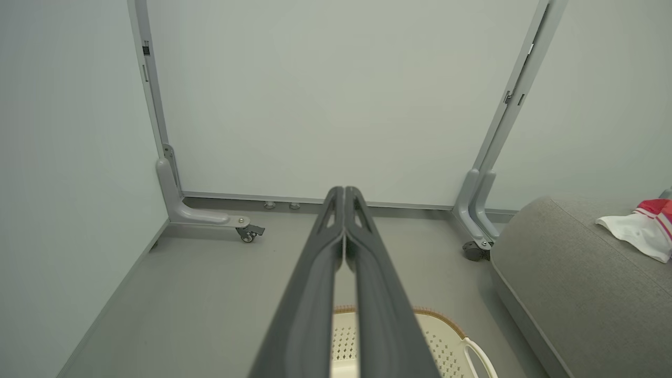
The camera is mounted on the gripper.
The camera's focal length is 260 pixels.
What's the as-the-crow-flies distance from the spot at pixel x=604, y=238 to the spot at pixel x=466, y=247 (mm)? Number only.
393

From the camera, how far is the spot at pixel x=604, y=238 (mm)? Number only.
437

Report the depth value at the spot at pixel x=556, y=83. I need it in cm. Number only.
73.8

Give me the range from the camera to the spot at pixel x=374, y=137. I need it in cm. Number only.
77.0

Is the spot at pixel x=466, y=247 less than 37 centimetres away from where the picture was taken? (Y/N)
N

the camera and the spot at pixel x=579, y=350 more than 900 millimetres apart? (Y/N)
N

